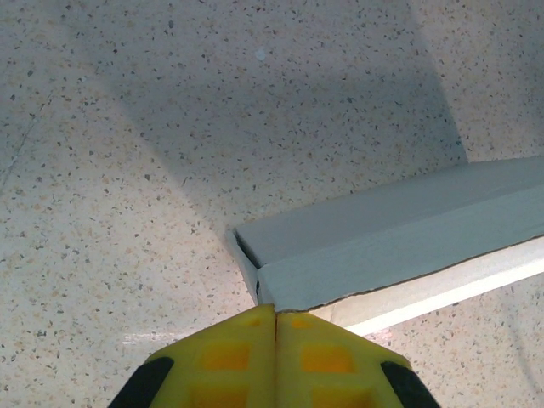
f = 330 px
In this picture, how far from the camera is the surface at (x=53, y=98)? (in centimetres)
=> The surface at (x=53, y=98) sits about 21 cm away.
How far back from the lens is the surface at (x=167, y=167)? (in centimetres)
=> 23 cm, roughly.
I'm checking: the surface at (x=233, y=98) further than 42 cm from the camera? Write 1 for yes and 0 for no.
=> 0
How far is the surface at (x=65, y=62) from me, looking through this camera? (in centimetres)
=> 21 cm, roughly.
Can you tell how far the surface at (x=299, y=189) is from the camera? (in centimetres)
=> I'd estimate 24 cm.
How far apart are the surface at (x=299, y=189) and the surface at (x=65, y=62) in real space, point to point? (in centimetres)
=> Approximately 18 cm.
